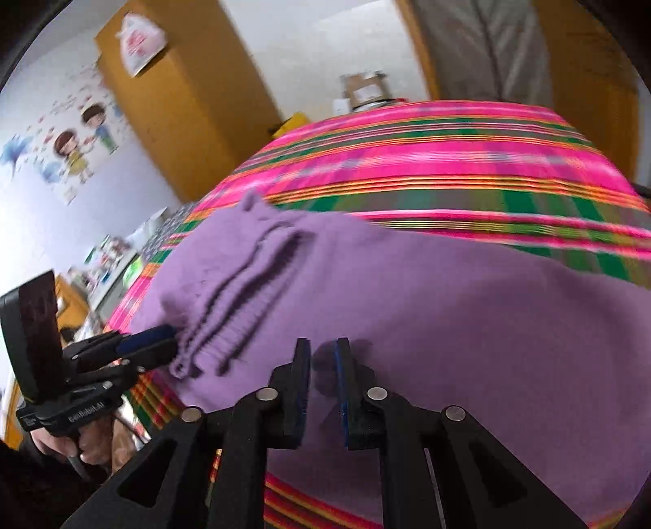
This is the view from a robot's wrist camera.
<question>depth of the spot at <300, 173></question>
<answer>About 36.1 cm</answer>
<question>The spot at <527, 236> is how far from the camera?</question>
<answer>About 14.0 cm</answer>
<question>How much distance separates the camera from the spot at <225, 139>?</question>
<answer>About 109.1 cm</answer>
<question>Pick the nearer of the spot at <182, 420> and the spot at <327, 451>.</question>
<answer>The spot at <182, 420></answer>
